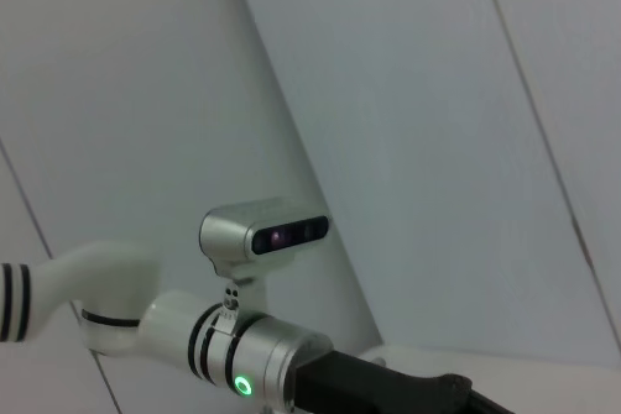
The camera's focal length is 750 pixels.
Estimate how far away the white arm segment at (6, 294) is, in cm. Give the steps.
Physical span ≈ 6.2 cm
Endpoints: (3, 264), (13, 342)
Span in the image = sqrt((13 - 3)^2 + (342 - 264)^2) = 79 px
Depth = focal length * physical span / span in the image = 750 * 6.2 / 79 = 58.9 cm
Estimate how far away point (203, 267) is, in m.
1.031
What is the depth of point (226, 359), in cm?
57.7
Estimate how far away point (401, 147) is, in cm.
88.8
